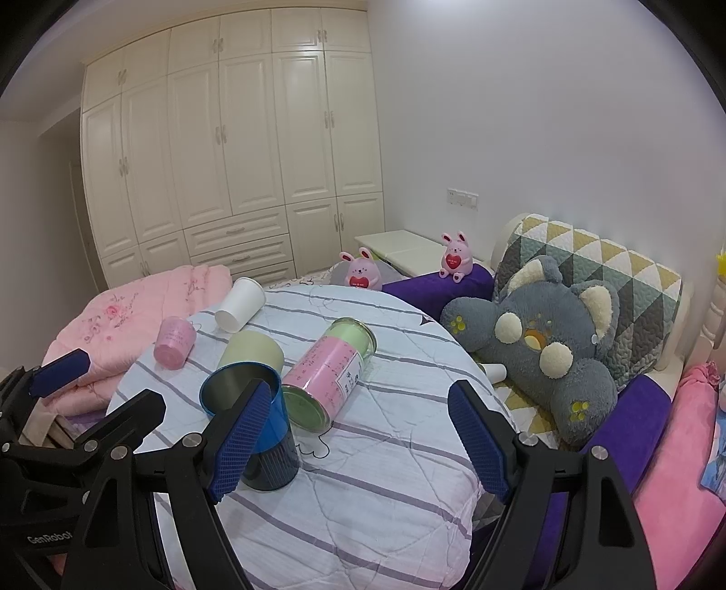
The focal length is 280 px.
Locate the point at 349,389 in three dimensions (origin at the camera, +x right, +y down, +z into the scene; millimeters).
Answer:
(-10, 82, 289)

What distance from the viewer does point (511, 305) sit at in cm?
73.8

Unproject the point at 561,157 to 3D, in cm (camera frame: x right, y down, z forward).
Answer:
(73.8, -55.9, 69.8)

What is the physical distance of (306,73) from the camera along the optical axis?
4.782 feet

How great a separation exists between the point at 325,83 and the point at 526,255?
1.842 meters

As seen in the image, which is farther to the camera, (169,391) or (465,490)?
(169,391)

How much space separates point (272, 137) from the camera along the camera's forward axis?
63.96 inches

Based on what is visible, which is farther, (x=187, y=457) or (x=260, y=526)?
(x=260, y=526)

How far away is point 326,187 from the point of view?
1.942 metres

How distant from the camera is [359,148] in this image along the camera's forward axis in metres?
1.880

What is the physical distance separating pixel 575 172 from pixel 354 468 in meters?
1.091

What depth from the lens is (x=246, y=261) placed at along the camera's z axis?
1949 millimetres

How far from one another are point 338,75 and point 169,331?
2147 millimetres

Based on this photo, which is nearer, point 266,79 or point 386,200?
point 266,79

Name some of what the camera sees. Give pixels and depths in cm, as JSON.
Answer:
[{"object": "small white cup", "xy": [497, 372], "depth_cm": 71.2}, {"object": "grey plush", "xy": [545, 345], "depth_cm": 60.2}]

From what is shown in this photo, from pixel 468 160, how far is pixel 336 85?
1.232 metres

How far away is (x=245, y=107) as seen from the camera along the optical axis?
1444 mm

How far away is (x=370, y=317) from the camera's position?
466 mm
